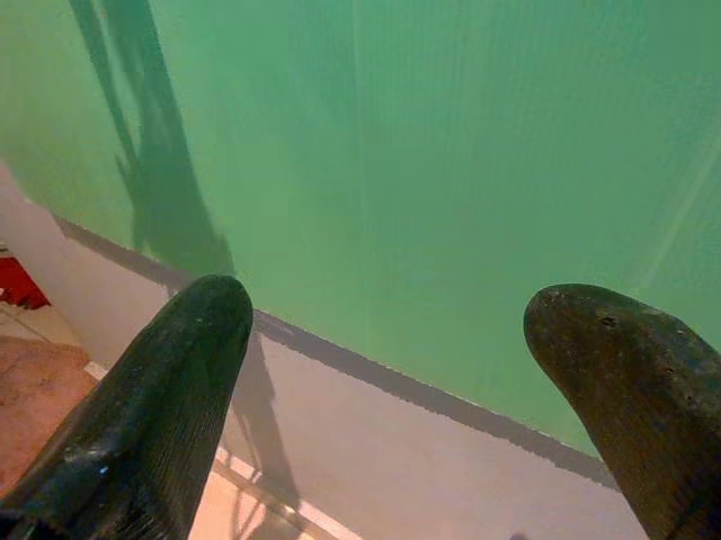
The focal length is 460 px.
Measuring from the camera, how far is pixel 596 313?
0.078 m

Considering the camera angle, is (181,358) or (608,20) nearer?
(181,358)

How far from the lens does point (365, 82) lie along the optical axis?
0.583 feet

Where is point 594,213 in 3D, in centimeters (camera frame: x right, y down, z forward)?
(8.5, -1.9, 16.1)

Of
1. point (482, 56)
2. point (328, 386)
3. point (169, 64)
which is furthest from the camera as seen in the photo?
point (328, 386)

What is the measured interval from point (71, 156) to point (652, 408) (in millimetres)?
400

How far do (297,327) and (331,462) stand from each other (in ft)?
0.740

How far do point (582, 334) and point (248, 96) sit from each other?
0.187 m

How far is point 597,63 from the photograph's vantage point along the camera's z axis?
0.134 metres

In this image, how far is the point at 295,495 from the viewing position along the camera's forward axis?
66.5 centimetres

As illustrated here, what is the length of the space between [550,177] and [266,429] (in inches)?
19.11

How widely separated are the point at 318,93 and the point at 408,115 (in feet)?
0.140

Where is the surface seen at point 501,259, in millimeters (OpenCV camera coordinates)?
(61, -3, 192)

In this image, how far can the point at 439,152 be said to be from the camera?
7.02 inches

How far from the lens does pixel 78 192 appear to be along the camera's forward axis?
381 millimetres

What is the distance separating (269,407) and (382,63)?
16.21 inches

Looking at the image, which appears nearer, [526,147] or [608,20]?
[608,20]

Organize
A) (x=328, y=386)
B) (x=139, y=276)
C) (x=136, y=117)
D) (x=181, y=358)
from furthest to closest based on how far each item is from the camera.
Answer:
(x=139, y=276), (x=328, y=386), (x=136, y=117), (x=181, y=358)

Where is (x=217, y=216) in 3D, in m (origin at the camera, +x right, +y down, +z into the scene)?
(-0.088, -0.032, 0.289)

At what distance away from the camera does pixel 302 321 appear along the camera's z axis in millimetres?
308

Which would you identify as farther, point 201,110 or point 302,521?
point 302,521

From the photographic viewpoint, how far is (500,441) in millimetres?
292

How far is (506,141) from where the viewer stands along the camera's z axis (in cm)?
16.2
